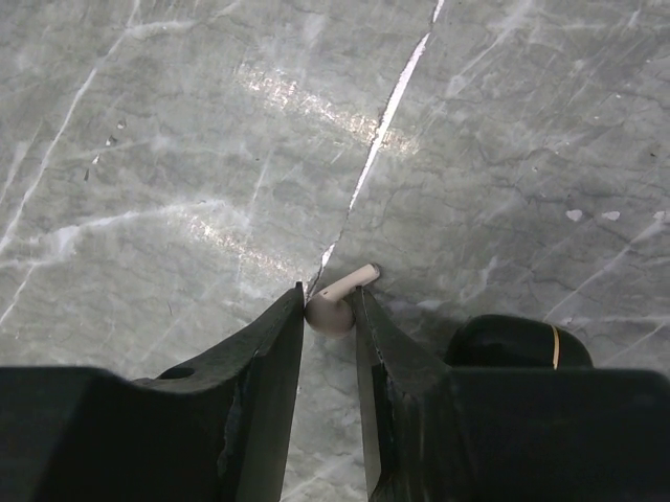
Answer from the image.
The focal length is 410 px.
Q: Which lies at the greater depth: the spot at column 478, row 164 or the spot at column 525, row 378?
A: The spot at column 478, row 164
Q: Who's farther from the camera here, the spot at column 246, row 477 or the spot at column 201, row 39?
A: The spot at column 201, row 39
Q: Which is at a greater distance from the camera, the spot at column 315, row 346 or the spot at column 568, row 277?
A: The spot at column 315, row 346
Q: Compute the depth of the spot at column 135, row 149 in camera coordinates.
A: About 16.8 centimetres
